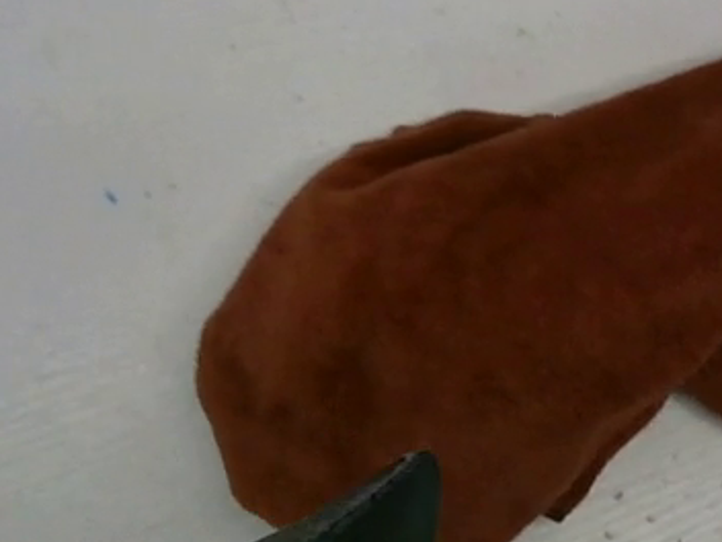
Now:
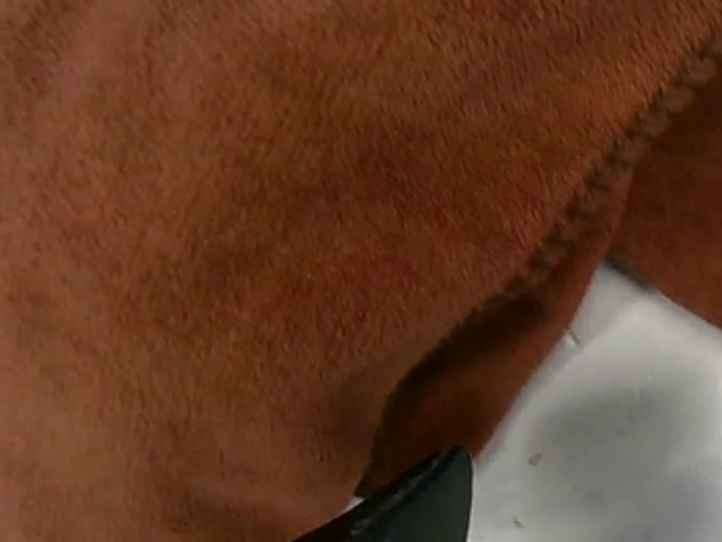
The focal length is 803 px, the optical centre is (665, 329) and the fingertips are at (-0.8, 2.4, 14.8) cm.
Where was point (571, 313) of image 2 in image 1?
[655, 407]
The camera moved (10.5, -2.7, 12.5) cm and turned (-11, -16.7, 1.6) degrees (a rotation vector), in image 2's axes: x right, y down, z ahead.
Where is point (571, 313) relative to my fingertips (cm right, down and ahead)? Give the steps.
Match in image 1: (655, 407)
Lens distortion: small
Without the rotation = (655, 407) rotated by (11, 16.7, -1.6) degrees = (896, 248)
Parallax in x = 896 - 571 = 325 px
Pixels from centre = 896 - 665 = 231 px
Depth = (focal length × move right - pixels from centre × move ahead) / parallax = (803 × 10.5 - 231 × 12.5) / 325 = (8431.5 - 2887.5) / 325 = 5544 / 325 = 17.1 cm
Right of the camera = (x - centre x) × depth / focal length = (571 - 665) × 17.1 / 803 = -2.0 cm
Down from the camera = (y - centre y) × depth / focal length = (313 - 329) × 17.1 / 803 = -0.3 cm
From the fingertips = (right, down, depth) - fingertips = (-2.0, -0.3, 17.1) - (-0.8, 2.4, 14.8) = (-1.2, -2.7, 2.3) cm
Would closing now pinch that exact spot? no
